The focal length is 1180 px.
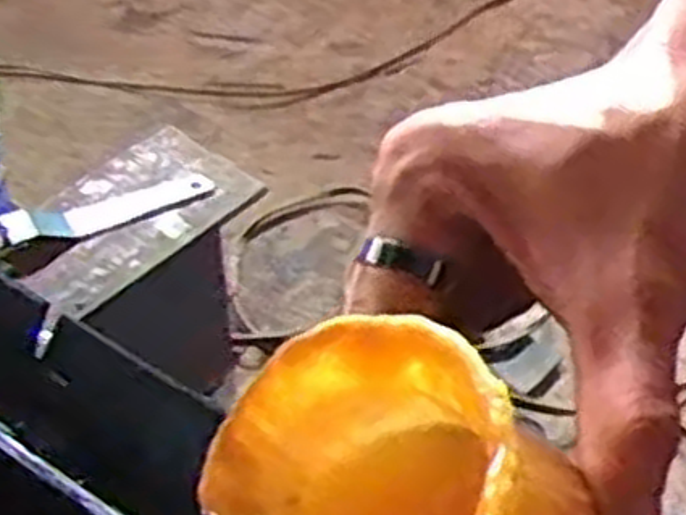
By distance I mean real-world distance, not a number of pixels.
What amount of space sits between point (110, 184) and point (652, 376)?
557 millimetres

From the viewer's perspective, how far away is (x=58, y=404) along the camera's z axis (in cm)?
51.5

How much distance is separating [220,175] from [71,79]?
1.701 feet

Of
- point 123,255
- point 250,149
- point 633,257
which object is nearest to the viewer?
point 633,257

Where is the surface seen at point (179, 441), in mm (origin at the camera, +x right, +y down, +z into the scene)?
(-74, 84, 537)

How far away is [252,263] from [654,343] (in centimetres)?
77.4

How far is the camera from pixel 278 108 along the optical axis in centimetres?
120.9

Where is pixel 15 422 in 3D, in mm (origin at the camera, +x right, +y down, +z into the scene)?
(-141, 71, 505)

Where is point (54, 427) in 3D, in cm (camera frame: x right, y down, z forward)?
(-12.7, 7.4, 51.3)

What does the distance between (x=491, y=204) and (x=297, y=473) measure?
73 millimetres

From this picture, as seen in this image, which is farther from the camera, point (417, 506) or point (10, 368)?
point (10, 368)

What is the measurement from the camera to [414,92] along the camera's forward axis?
1.24m

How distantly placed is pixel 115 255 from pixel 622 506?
0.51m

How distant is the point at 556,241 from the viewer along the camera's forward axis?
25.5cm

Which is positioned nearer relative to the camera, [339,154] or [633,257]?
[633,257]

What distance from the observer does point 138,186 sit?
29.55 inches

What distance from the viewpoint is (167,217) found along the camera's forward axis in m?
0.73

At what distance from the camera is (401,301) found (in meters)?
0.26

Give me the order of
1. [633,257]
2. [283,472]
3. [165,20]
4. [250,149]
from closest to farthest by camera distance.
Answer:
[283,472] → [633,257] → [250,149] → [165,20]

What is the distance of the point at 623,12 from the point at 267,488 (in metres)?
1.30

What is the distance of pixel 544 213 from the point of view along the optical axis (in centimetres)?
25.5

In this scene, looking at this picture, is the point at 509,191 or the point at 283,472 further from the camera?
the point at 509,191

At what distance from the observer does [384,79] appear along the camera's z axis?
1.24 metres
